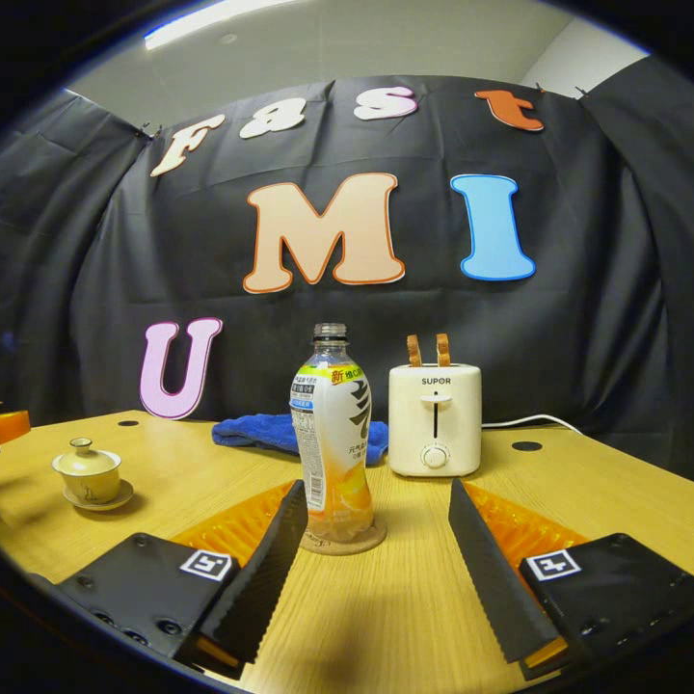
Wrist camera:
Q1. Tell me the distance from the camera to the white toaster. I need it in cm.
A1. approximately 38.7 cm

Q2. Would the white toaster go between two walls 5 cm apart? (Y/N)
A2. N

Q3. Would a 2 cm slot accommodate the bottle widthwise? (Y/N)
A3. N

